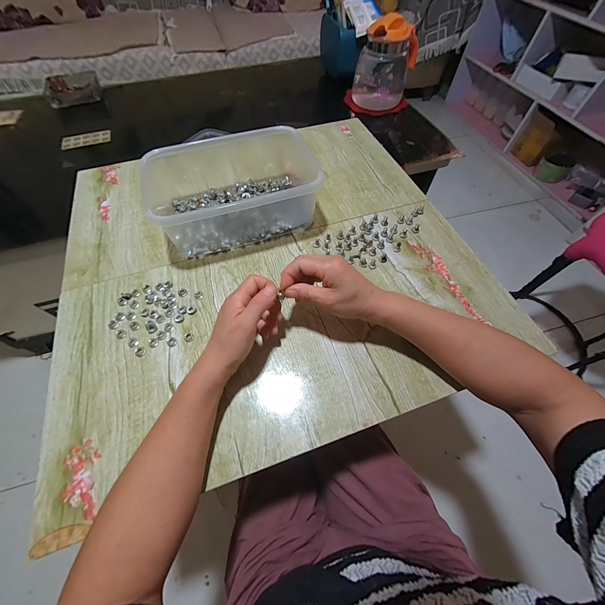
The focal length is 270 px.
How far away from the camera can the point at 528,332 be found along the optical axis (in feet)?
1.16

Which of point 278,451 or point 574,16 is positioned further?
point 574,16

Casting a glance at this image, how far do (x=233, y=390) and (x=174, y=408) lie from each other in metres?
0.07

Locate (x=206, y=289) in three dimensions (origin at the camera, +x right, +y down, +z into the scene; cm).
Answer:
(-13.8, -1.9, 38.7)

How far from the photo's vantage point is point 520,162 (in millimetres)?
1364

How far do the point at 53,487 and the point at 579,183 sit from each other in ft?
6.58

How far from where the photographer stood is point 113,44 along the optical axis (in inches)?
44.69

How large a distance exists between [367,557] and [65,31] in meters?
2.14

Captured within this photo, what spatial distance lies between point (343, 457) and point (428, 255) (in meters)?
0.33

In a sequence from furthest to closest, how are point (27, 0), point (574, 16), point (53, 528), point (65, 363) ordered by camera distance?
point (27, 0)
point (574, 16)
point (65, 363)
point (53, 528)

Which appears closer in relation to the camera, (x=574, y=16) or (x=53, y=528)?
(x=53, y=528)

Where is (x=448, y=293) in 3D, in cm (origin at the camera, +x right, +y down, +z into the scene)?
(20.8, -1.3, 38.3)

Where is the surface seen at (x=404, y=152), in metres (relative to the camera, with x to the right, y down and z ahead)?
(0.269, -0.396, 0.713)

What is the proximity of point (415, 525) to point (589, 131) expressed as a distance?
1.67 m

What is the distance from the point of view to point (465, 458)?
0.75 m

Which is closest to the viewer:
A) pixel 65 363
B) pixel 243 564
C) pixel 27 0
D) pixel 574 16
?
pixel 65 363

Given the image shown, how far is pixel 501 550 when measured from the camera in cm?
63.7

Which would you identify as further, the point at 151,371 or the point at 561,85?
the point at 561,85

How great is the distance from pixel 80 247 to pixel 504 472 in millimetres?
1074

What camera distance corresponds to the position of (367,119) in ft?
2.62

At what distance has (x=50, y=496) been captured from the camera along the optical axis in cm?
26.4

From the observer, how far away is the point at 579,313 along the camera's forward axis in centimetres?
109.2

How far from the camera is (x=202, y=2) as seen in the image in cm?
146.0
